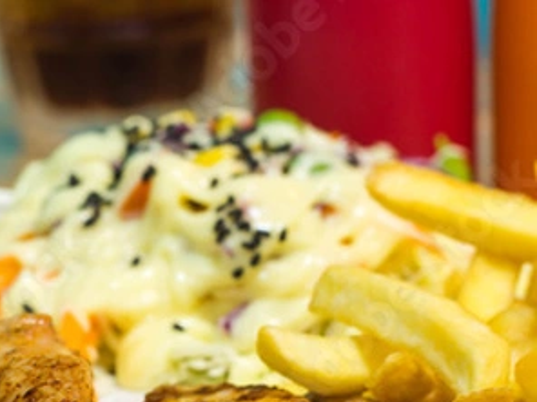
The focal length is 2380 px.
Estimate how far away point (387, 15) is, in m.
0.749
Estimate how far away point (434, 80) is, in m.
0.752
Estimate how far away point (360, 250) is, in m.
0.597
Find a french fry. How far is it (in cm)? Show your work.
Position in the image: (416, 326)
Endpoints: (322, 277), (508, 372)
Span in pixels = sqrt((508 - 322)**2 + (372 - 277)**2) = 209 px
Actual span ~ 4.2 cm
Depth = focal length * actual span / span in pixels = 2380 * 4.2 / 209 = 47.8 cm
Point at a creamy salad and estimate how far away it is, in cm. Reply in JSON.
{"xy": [187, 238], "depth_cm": 60.1}
